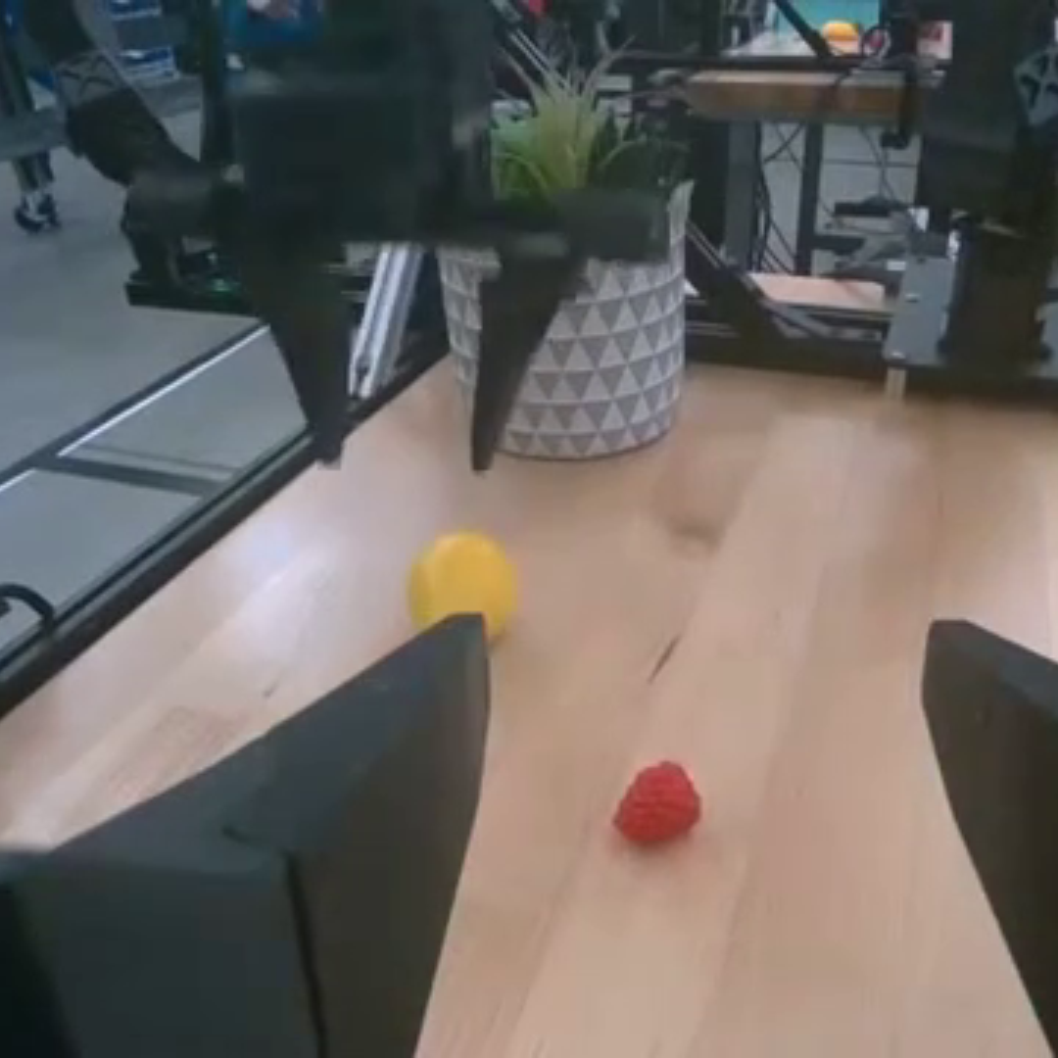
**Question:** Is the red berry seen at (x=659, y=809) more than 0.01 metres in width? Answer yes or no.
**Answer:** yes

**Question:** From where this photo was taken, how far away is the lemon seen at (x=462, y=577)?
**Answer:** approximately 0.365 metres

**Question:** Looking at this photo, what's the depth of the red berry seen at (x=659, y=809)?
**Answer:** approximately 0.295 metres

